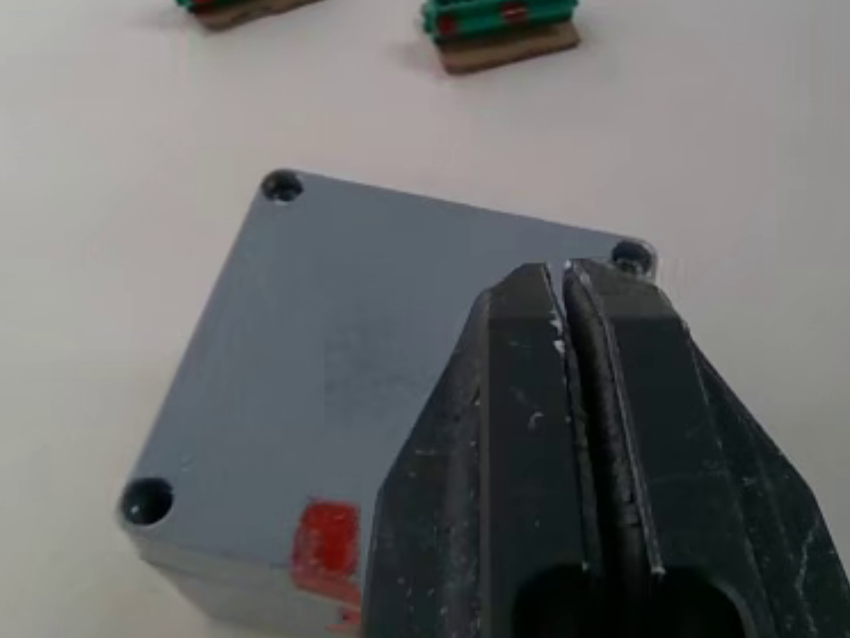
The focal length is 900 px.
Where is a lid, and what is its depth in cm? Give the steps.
Location: (403, 360)
Endpoints: (183, 593), (449, 205)
Apparent span = √((449 − 183)² + (593 − 205)²) = 470 px
Real span ≈ 7.4 cm
Distance from the camera = focal length × real span ÷ apparent span = 900 × 7.4 ÷ 470 = 14.2 cm
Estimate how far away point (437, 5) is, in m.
0.236
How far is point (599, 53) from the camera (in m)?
0.250
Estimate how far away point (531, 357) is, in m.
0.070
